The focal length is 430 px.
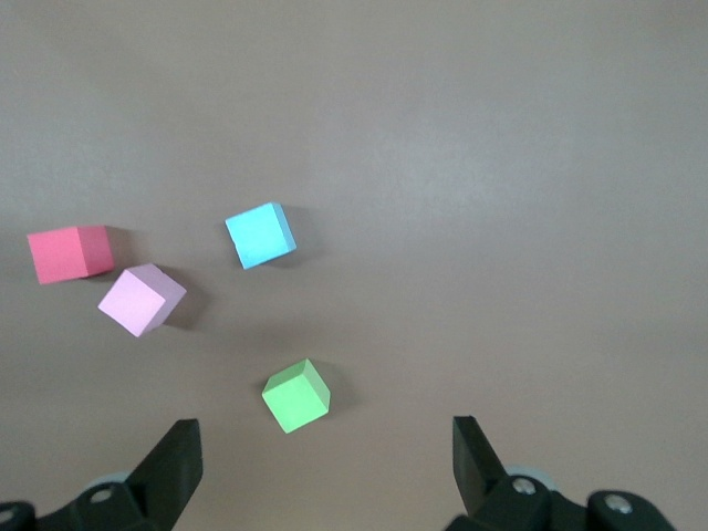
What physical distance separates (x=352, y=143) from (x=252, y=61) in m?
0.159

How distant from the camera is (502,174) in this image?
1.791 ft

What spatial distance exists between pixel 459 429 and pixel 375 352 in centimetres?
43.9

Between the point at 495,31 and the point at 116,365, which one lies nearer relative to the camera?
the point at 495,31

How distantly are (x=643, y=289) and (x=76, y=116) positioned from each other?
76.8 centimetres

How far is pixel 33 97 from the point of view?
53.4 centimetres

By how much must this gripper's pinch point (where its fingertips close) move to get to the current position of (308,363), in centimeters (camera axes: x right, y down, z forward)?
(-5.3, 6.7, 40.2)

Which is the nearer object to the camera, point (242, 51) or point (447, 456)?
point (242, 51)

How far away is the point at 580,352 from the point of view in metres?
0.575

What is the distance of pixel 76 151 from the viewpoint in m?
0.542

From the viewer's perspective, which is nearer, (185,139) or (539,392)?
(185,139)

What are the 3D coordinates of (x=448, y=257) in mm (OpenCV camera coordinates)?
(120, -13, 559)

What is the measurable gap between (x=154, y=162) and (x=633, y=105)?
61.1cm

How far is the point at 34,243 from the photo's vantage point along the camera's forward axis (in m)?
0.498

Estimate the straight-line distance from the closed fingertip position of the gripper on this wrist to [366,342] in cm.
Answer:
41.2

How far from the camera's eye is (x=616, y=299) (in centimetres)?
56.5

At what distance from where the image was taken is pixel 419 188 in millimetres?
548

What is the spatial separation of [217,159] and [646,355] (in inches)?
24.65

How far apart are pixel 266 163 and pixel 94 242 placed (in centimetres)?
23.3

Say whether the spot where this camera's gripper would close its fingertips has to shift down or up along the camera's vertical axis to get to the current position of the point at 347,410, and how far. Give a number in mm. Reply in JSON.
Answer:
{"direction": "down", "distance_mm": 137}

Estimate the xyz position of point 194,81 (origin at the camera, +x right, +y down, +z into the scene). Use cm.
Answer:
(-20.3, -23.3, 53.2)

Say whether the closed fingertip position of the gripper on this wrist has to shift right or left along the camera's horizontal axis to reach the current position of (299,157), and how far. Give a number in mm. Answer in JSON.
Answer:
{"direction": "left", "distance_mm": 62}

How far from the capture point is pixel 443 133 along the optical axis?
0.540m

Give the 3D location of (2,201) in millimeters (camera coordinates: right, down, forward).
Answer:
(-459, -85, 550)

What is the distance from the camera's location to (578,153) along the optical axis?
0.542 metres
